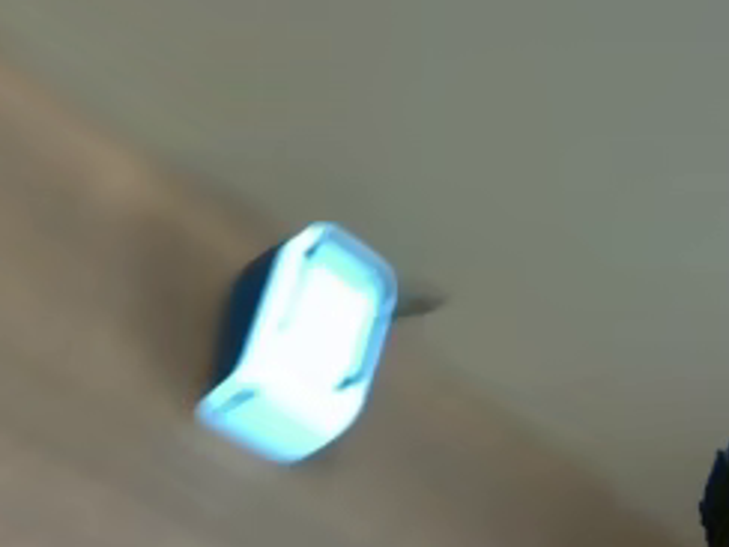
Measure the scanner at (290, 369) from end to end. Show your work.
True size ≈ 15.5 cm
Edge pixels: (264, 454), (335, 226)
Apparent size = √((335 − 264)² + (454 − 226)²) = 239 px
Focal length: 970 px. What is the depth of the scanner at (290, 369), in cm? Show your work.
Depth = focal length × true size / apparent size = 970 × 15.5 / 239 = 62.9 cm
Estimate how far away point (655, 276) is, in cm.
69.2
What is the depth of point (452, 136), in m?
0.641
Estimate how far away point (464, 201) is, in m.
0.678
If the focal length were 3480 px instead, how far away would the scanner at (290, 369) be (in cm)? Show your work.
Depth = focal length × true size / apparent size = 3480 × 15.5 / 239 = 225.7 cm
